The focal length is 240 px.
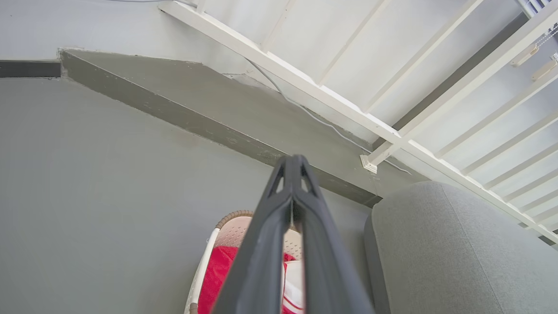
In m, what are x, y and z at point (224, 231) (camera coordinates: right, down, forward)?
(-0.102, 0.140, 0.451)

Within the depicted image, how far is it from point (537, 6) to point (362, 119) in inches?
21.79

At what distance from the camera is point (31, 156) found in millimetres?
452

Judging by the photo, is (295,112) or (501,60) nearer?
(501,60)

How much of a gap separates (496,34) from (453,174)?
57.6 cm

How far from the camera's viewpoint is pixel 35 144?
470mm

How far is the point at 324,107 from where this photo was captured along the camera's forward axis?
102.9 centimetres

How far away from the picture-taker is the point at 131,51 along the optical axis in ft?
2.142

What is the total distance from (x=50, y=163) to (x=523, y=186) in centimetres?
171.8

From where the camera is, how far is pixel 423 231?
56.3 centimetres

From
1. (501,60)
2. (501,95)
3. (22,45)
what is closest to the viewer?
(22,45)

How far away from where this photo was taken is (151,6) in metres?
0.581

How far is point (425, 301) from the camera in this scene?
484 millimetres

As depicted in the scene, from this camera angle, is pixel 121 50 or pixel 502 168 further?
pixel 502 168

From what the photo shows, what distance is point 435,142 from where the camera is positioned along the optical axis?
44.00 inches

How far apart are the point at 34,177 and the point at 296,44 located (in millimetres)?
842

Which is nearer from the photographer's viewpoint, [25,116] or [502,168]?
[25,116]

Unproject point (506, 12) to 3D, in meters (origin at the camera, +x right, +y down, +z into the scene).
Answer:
(0.822, -0.523, 0.774)

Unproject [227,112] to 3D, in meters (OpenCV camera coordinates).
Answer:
(-0.159, -0.139, 0.736)

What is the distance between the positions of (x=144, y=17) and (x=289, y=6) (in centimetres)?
37.6

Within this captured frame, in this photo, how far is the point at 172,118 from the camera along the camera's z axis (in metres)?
0.676

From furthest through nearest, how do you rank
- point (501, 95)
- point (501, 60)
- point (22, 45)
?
point (501, 95)
point (501, 60)
point (22, 45)

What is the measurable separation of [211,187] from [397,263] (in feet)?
1.660
